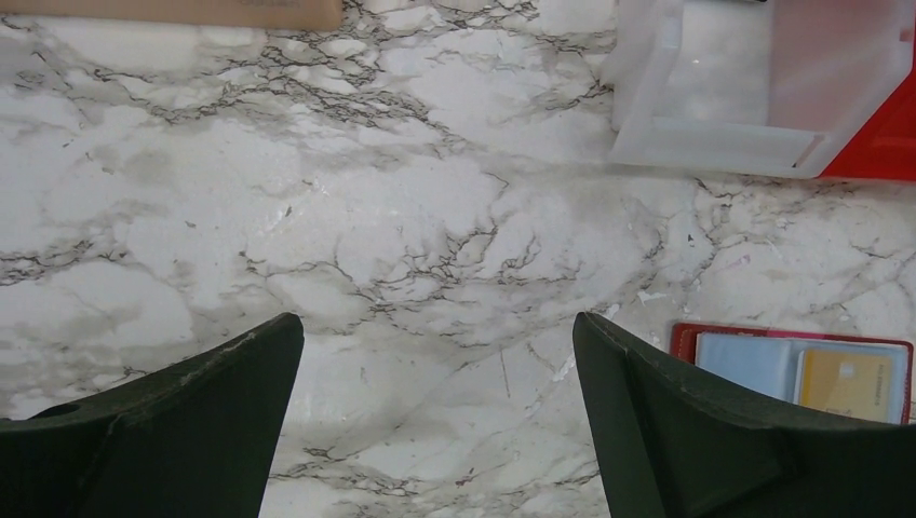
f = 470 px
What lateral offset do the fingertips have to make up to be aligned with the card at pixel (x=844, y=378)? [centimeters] Maybe 24.1 centimeters to the right.
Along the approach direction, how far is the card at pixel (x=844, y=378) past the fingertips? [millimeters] Roughly 45 millimeters.
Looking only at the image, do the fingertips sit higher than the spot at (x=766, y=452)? Yes.
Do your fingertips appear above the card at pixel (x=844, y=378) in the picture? Yes.
